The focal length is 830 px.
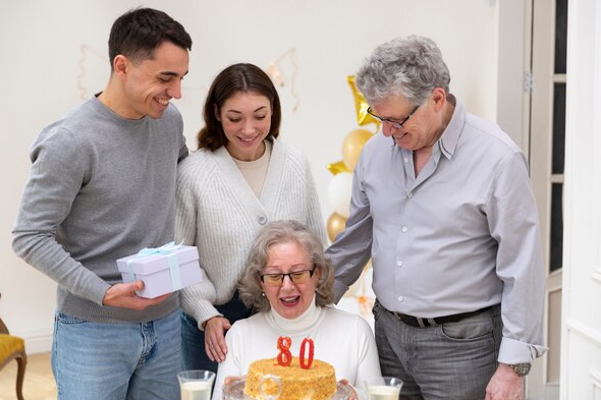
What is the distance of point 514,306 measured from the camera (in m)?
2.03

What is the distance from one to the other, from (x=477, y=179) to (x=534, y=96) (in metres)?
2.51

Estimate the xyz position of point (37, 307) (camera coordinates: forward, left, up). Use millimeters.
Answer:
(5604, 1783, -731)

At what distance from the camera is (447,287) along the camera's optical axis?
2101 millimetres

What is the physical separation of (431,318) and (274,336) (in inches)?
17.6

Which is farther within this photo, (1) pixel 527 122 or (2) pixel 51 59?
(2) pixel 51 59

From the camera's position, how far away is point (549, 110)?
4391 millimetres

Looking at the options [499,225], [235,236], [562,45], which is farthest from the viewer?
[562,45]

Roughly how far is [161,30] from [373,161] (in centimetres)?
68

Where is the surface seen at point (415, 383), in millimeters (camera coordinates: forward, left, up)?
(2267, -314, -503)

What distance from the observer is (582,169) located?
2366 millimetres

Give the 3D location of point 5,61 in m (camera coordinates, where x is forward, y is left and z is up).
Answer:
(5.39, 1.92, 0.90)

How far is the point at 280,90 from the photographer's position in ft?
19.1

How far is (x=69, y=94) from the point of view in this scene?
5.56m

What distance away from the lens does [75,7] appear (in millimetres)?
5507

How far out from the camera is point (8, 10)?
5360 millimetres

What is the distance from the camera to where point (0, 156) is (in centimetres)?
542

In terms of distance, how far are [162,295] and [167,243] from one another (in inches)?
9.0

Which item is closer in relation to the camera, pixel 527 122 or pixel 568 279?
pixel 568 279

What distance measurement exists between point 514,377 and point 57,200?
120 cm

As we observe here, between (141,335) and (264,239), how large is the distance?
0.42 meters

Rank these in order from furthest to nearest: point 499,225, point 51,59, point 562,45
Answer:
point 51,59 → point 562,45 → point 499,225

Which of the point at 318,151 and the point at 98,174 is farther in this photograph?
the point at 318,151
